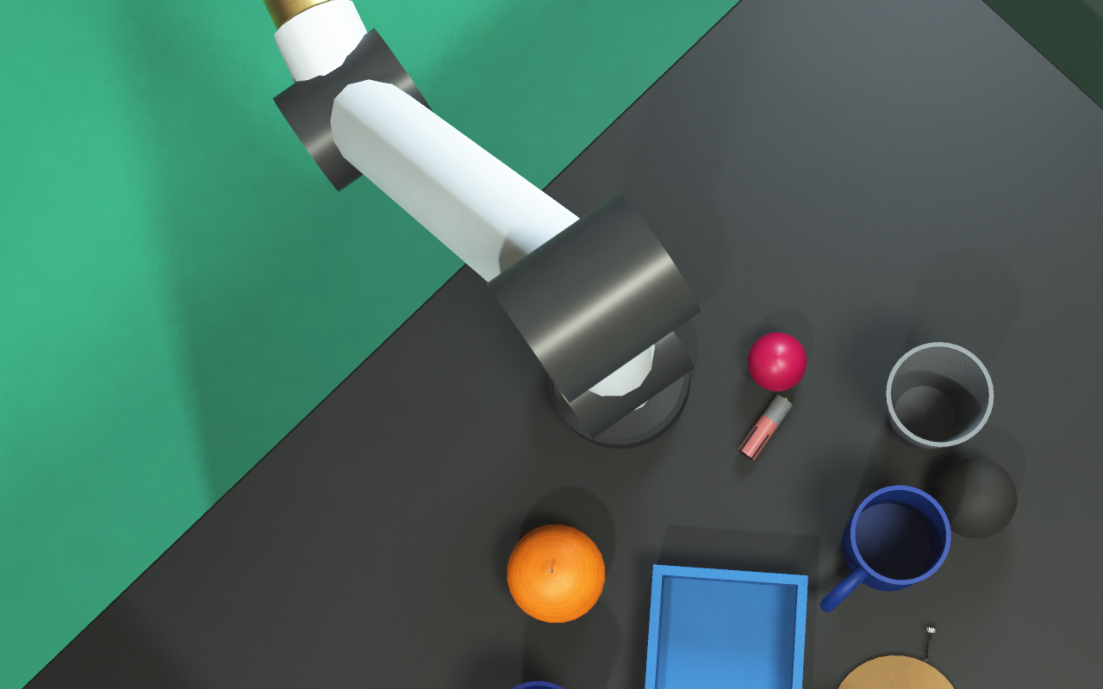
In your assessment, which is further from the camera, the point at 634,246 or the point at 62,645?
the point at 62,645

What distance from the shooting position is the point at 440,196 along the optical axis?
1084mm

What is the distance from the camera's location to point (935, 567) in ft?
3.988

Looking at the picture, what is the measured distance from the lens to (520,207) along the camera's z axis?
102.3 cm

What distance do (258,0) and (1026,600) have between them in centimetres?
143.6

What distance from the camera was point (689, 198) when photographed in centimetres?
138.8

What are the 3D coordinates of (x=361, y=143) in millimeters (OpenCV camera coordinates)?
(-122, -130, 1189)

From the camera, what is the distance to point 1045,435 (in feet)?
4.367

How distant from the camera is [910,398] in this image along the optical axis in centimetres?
134.1

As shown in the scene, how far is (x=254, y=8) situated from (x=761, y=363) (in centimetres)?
127.2

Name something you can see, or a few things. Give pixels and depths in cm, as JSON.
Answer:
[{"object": "cup", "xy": [938, 396], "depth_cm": 133.9}, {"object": "battery", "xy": [765, 427], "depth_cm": 133.8}]

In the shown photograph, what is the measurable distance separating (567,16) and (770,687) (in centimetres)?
122.5

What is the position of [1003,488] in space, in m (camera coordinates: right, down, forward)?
(0.313, 0.100, 1.277)

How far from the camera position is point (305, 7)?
125.6 cm

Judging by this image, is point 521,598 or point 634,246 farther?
point 521,598

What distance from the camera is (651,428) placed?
4.350 ft

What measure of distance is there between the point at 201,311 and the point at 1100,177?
1286mm

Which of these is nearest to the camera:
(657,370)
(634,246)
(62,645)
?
(634,246)
